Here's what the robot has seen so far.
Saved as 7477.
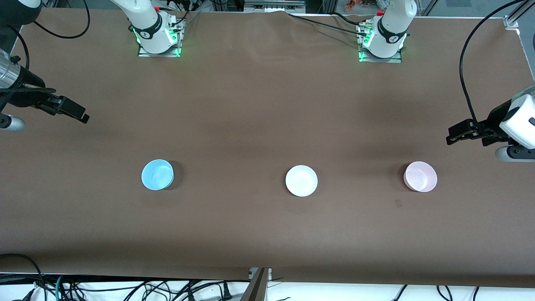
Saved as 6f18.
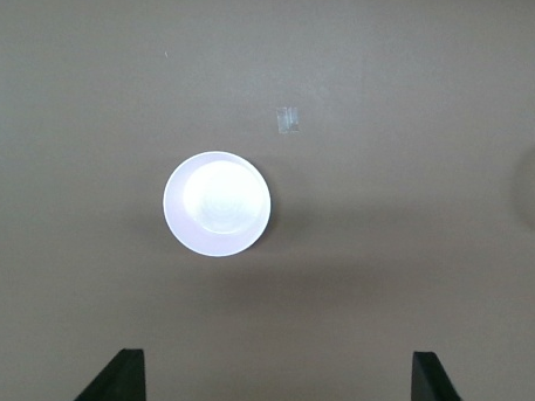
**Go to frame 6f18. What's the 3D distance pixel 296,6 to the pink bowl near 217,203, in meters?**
Measured point to point, pixel 296,6 and the pink bowl near 217,203 are 0.250 metres apart.

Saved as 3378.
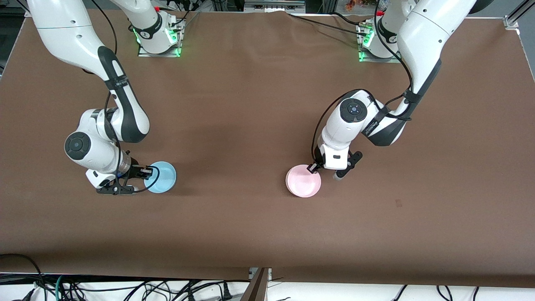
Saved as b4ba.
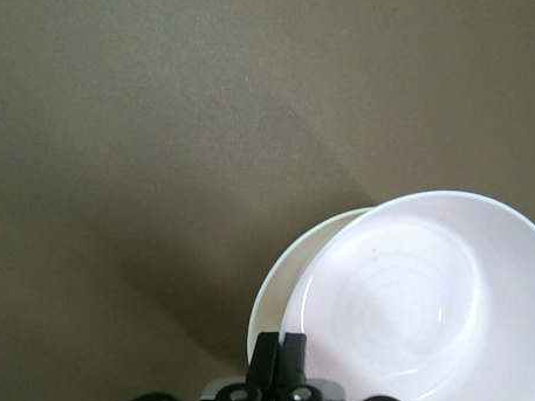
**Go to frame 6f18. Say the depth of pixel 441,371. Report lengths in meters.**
Seen from the camera, pixel 441,371 lies at a depth of 0.129 metres.

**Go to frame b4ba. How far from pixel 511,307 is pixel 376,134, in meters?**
Taking depth into account, pixel 376,134 and pixel 511,307 are 0.107 metres apart.

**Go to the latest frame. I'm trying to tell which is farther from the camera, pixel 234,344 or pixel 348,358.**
Of pixel 234,344 and pixel 348,358, the one with the larger depth is pixel 234,344.

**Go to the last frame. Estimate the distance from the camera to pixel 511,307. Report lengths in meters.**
Along the camera's viewing axis, pixel 511,307 is 0.183 metres out.

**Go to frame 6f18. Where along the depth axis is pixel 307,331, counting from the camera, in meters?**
The distance between the camera and pixel 307,331 comes out to 0.574 metres.

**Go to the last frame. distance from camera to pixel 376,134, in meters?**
The camera is separated from pixel 376,134 by 0.238 metres.

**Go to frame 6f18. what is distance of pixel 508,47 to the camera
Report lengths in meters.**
The range from the camera to pixel 508,47 is 0.508 metres.

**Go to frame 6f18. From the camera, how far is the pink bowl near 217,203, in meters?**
From where the picture was taken, the pink bowl near 217,203 is about 0.560 metres away.

